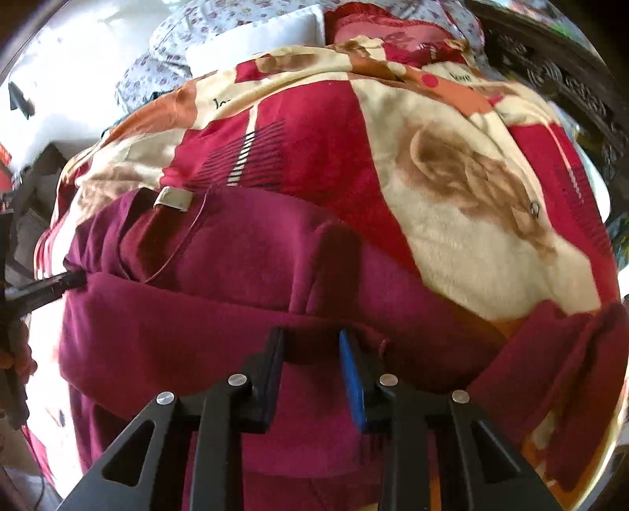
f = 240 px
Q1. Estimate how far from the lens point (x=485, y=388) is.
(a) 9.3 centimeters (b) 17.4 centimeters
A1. (a)

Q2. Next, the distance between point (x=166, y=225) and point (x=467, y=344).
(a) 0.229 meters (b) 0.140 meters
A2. (a)

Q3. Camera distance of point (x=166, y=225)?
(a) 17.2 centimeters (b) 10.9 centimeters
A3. (a)

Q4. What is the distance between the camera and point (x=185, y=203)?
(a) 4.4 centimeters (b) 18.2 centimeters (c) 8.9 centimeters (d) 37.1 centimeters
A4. (b)

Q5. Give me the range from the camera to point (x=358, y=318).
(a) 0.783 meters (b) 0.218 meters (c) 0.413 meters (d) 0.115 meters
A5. (d)

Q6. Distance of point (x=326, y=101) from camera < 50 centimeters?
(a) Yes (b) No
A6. (a)

